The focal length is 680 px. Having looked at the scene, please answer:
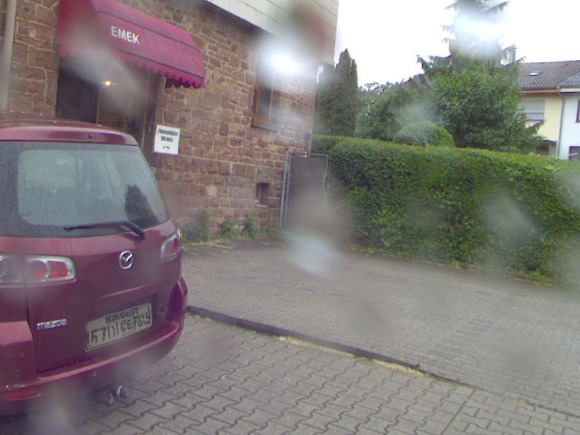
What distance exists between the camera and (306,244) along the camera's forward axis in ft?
43.4

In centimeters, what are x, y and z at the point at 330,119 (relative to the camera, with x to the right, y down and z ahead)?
(233, -555, 3996)

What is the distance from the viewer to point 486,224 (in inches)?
484

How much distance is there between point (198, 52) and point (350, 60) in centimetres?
3092

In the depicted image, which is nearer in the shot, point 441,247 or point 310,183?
point 441,247

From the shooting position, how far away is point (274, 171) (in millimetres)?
13767

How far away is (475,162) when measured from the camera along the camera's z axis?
12455 millimetres

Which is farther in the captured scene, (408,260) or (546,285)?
(408,260)

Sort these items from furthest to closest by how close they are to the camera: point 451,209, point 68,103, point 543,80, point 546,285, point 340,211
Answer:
point 543,80
point 340,211
point 451,209
point 546,285
point 68,103

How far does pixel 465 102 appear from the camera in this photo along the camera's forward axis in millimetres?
18308

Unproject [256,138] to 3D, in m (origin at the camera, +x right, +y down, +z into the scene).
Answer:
(-0.67, -1.50, 13.20)

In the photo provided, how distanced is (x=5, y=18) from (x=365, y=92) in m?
49.5

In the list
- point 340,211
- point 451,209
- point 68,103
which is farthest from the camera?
point 340,211

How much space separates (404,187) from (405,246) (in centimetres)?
105

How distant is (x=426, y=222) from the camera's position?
1274 centimetres

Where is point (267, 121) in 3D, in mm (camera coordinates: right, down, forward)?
(-468, -1932, 14021)

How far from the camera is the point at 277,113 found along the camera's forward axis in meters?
14.0

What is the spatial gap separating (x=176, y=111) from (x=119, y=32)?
2.59 metres

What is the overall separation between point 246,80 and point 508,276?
5.75 metres

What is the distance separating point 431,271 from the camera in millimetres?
11467

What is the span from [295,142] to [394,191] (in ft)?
9.13

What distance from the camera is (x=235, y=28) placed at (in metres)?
12.0

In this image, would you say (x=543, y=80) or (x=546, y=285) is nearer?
(x=546, y=285)
